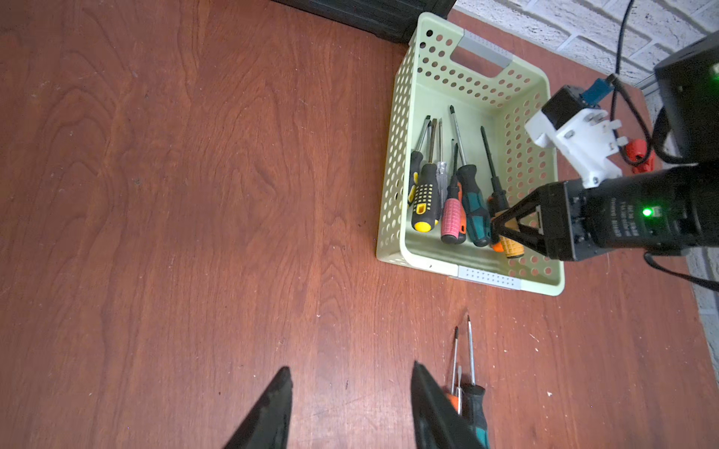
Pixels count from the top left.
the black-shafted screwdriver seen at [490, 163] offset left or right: Right 21.6cm.
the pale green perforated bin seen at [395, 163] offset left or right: Right 4.8cm.
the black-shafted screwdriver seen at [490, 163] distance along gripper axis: 33.9cm.
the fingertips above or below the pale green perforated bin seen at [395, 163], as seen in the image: Below.
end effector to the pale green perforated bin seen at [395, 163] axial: 24.0cm.
